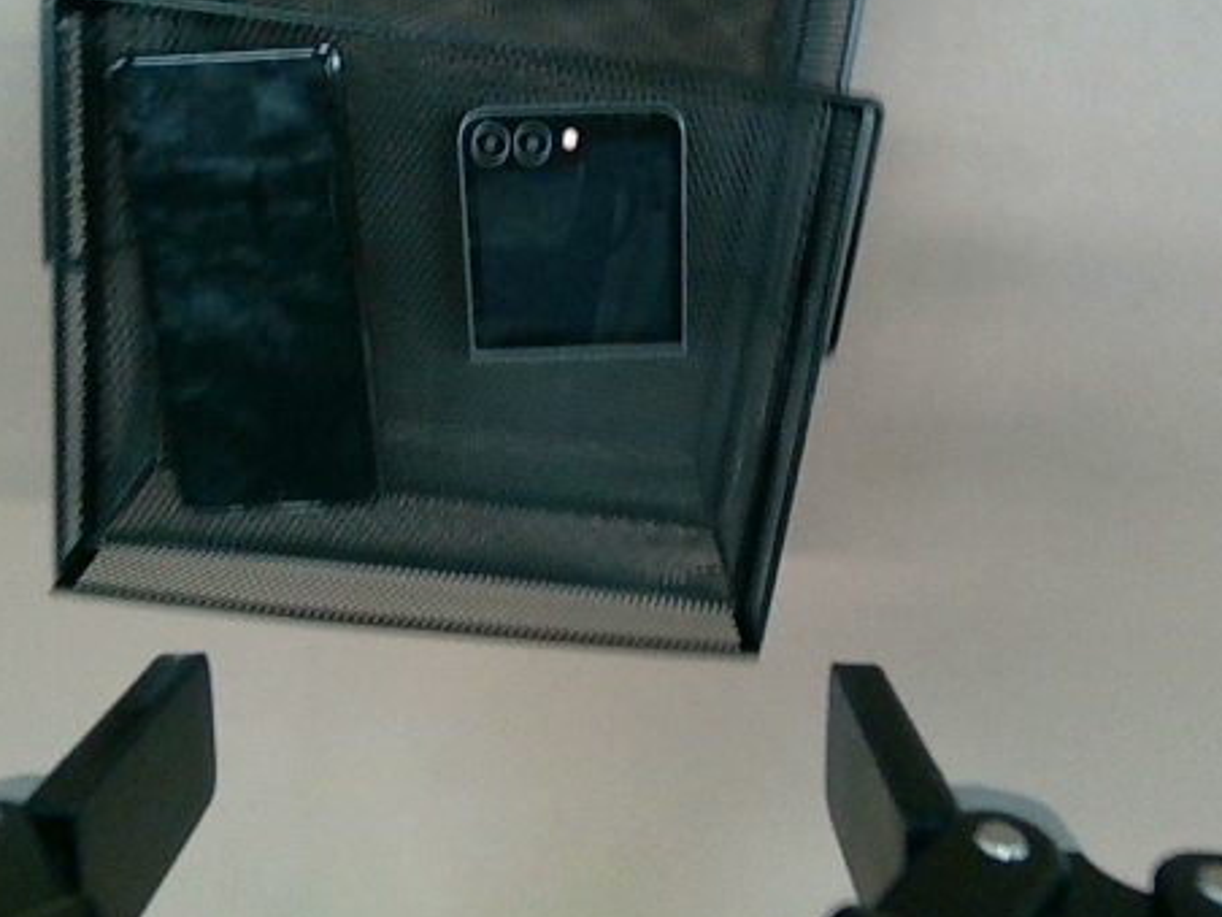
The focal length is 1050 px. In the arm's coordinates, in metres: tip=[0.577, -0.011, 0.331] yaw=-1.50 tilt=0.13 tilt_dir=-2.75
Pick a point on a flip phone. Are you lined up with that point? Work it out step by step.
Flip phone: at (577, 231)
Where the gripper would land: (536, 348)
Offset right in the picture ≈ 0.015 m
Offset up in the picture ≈ 0.039 m
Picture right, in the arm's axes = (cos(yaw), sin(yaw)) = (cos(-1.50), sin(-1.50)) = (0.071, -0.997)
Picture up, in the arm's axes = (-sin(yaw), cos(yaw)) = (0.997, 0.071)
Move = offset right · picture right + offset up · picture up = 0.015 · (0.071, -0.997) + 0.039 · (0.997, 0.071) = (0.040, -0.012) m
Target = tip + move = (0.577, -0.011) + (0.040, -0.012) = (0.617, -0.023) m
Length of the move = √(0.040² + (-0.012)²) = 0.042 m
Lined up (within 0.02 m)? 0.042 ≥ 0.02, so no
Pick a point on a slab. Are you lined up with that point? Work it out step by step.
Slab: at (244, 271)
Where the gripper would land: (536, 348)
Offset right in the picture ≈ -0.094 m
Offset up in the picture ≈ 0.028 m
Picture right, in the arm's axes = (cos(yaw), sin(yaw)) = (cos(-1.50), sin(-1.50)) = (0.071, -0.997)
Picture up, in the arm's axes = (-sin(yaw), cos(yaw)) = (0.997, 0.071)
Move = offset right · picture right + offset up · picture up = -0.094 · (0.071, -0.997) + 0.028 · (0.997, 0.071) = (0.021, 0.096) m
Target = tip + move = (0.577, -0.011) + (0.021, 0.096) = (0.598, 0.085) m
Length of the move = √(0.021² + 0.096²) = 0.098 m
Lined up (within 0.02 m)? 0.098 ≥ 0.02, so no
